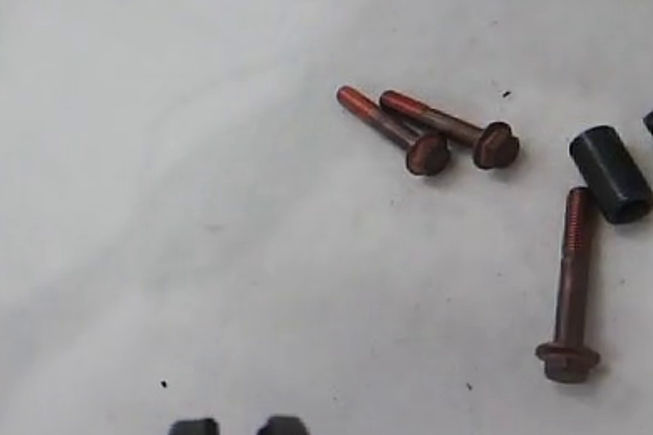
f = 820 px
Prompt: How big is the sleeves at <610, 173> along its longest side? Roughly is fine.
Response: 0.04 m

